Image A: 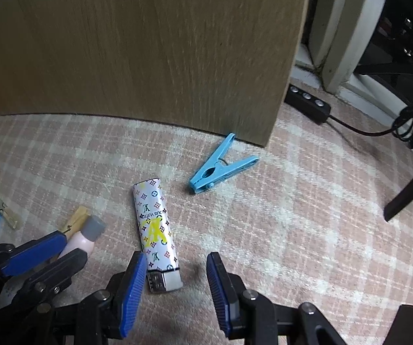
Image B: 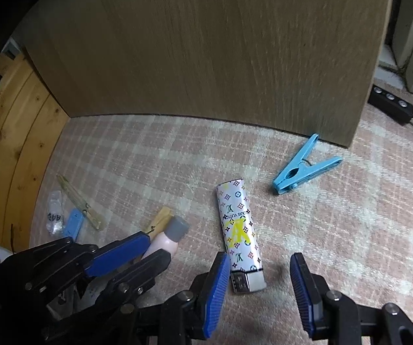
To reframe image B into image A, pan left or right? right
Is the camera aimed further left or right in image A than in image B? right
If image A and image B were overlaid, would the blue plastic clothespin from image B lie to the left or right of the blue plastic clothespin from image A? right
